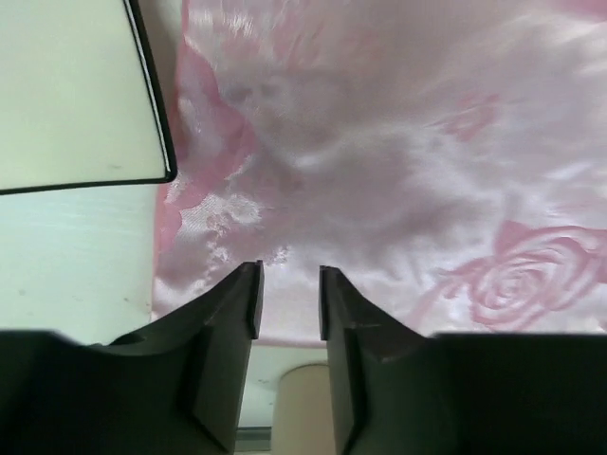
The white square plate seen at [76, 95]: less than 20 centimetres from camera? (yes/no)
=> Yes
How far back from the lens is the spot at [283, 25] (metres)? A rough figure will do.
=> Roughly 0.13 metres
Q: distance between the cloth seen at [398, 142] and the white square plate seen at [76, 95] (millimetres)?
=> Roughly 128 millimetres
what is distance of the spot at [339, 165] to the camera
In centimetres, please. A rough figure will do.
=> Roughly 17 centimetres
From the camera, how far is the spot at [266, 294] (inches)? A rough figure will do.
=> Roughly 8 inches
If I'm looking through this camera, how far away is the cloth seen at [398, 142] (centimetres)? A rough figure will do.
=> Roughly 16 centimetres
